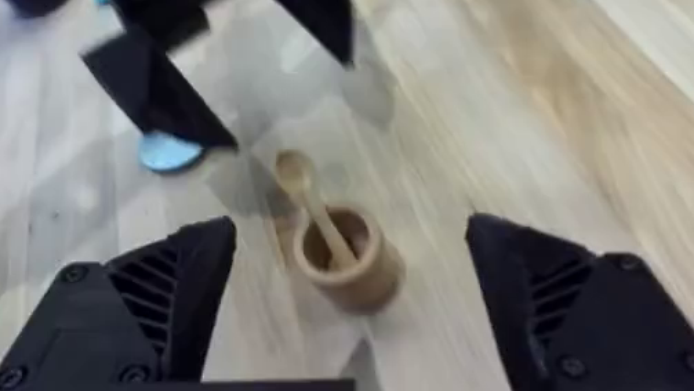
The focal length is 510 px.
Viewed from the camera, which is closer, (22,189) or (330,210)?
(330,210)

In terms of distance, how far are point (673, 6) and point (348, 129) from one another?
28.5 centimetres

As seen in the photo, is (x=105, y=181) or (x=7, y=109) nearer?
(x=105, y=181)

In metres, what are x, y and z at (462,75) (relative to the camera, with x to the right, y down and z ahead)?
(0.099, -0.103, 0.432)

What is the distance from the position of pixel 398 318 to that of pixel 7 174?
43.9 centimetres

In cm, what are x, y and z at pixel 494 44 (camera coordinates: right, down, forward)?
(12.9, -13.2, 43.9)

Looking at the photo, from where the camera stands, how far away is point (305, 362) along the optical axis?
34.5 centimetres

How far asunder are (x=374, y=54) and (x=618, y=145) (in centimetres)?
22.4

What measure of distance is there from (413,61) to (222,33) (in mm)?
222

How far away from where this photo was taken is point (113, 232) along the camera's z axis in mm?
446

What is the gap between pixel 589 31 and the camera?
420 mm

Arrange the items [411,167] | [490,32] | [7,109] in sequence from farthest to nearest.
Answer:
[7,109], [490,32], [411,167]

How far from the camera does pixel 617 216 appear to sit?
0.337 metres

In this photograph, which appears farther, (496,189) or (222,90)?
(222,90)

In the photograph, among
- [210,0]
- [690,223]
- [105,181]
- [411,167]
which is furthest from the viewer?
[105,181]

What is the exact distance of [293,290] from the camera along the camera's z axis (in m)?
0.373

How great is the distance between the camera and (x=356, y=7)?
1.682 ft

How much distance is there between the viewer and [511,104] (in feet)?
1.325

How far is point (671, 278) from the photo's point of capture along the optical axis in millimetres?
310

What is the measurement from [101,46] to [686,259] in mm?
387

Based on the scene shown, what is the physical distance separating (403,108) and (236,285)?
0.200 metres

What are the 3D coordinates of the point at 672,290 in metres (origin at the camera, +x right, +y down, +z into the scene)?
(0.198, 0.058, 0.307)

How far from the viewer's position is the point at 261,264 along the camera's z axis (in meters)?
0.391
